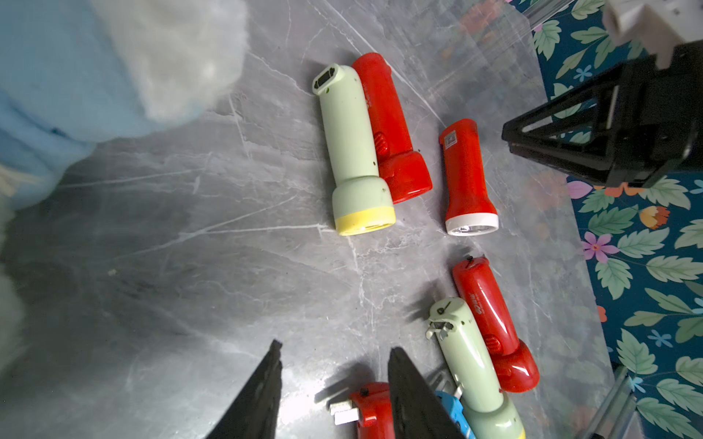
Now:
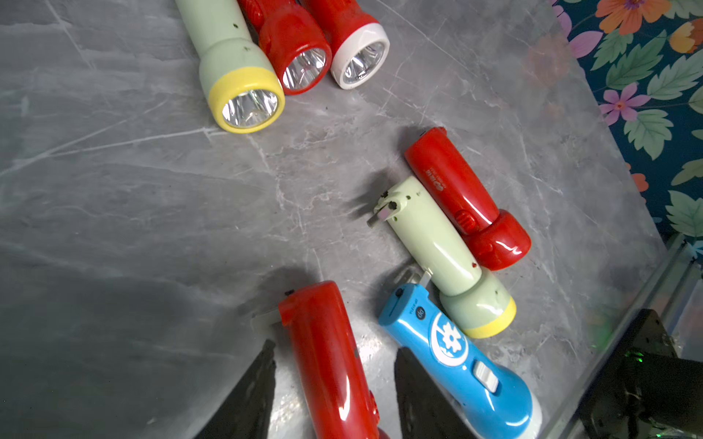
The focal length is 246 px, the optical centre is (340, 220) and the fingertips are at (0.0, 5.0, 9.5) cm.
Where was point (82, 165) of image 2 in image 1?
[227, 245]
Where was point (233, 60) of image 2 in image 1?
[374, 198]
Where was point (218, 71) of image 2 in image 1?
[359, 203]
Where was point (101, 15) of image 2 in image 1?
[263, 114]
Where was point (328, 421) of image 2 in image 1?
out of view
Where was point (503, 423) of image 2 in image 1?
out of view
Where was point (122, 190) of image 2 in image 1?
[252, 272]
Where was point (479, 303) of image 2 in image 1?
[499, 424]
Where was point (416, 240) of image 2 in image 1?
[459, 358]
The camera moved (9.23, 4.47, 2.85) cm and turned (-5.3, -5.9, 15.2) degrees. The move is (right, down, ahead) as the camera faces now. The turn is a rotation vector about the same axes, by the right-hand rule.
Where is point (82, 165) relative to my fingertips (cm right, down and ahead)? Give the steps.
In image 1: (227, 245)
Lens distortion: small
Corrected for the turn = (227, 245) rotated by (5.3, 5.9, -15.2) degrees = (264, 246)
Disparity in x = 264 - 82 = 182 px
Pixels from centre = 264 - 340 = -76 px
Depth = (focal length · move right - pixels from centre · move ahead) / disparity = (246 · 9.23 - (-76) · 2.85) / 182 = (2270.58 - (-216.6)) / 182 = 2487.18 / 182 = 13.7 cm
Right of the camera ≈ -14.4 cm
Down from the camera ≈ -2.9 cm
Offset = (right, down, depth) - fingertips = (-14.4, -2.9, 13.7) - (0.0, 5.0, 9.5) = (-14.4, -7.9, 4.2) cm
Would the fingertips close on that exact spot? no
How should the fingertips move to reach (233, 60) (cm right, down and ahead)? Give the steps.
In image 1: (374, 198)
Lens distortion: small
Corrected for the turn = (374, 198) rotated by (5.3, 5.9, -15.2) degrees = (390, 163)
Disparity in x = 390 - 233 = 157 px
Pixels from centre = 390 - 340 = 50 px
Depth = (focal length · move right - pixels from centre · move ahead) / disparity = (246 · 9.23 - 50 · 2.85) / 157 = (2270.58 - 142.5) / 157 = 2128.08 / 157 = 13.6 cm
Right of the camera ≈ -5.9 cm
Down from the camera ≈ -8.3 cm
Offset = (right, down, depth) - fingertips = (-5.9, -8.3, 13.6) - (0.0, 5.0, 9.5) = (-5.9, -13.3, 4.1) cm
Would the fingertips close on that exact spot? no
